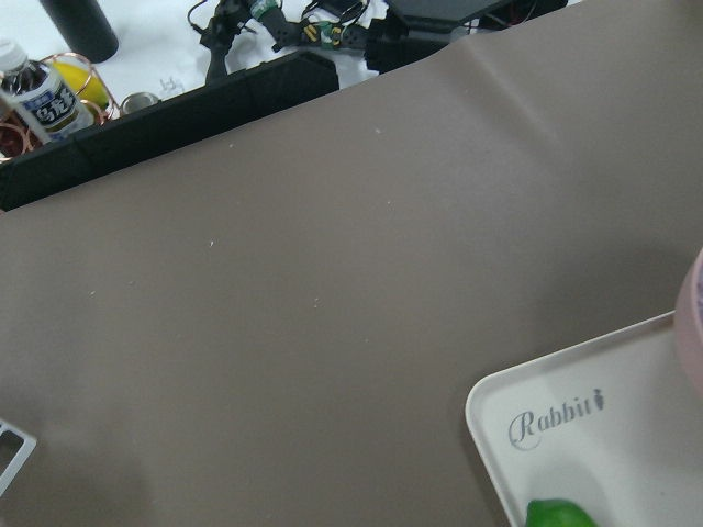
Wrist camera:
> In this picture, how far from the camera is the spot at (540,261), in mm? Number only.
473
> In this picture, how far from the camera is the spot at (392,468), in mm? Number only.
396
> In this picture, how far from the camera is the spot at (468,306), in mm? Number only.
456
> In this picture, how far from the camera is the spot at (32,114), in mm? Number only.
511
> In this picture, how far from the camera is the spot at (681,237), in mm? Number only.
479
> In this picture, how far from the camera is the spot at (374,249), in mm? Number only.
486
